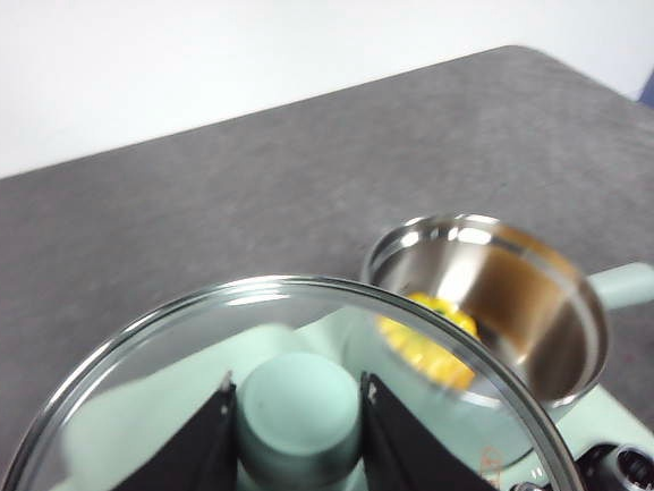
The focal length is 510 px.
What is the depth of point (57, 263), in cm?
50.9
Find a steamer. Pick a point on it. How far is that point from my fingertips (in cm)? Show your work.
Where the fingertips would meet: pixel (304, 396), depth ≈ 12.3 cm
Steamer: pixel (495, 301), depth ≈ 40.9 cm
Ahead = object depth - fingertip depth = 40.9 - 12.3 = 28.6 cm
Right of the fingertips ≈ 15.4 cm
Down from the fingertips ≈ -0.7 cm
Straight-line distance = √(ahead² + right² + down²) = √(28.6² + 15.4² + (-0.7)²) = 32.5 cm
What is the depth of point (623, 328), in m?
0.512
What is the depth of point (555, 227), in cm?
61.3
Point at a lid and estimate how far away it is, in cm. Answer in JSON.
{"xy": [279, 421], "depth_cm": 10.6}
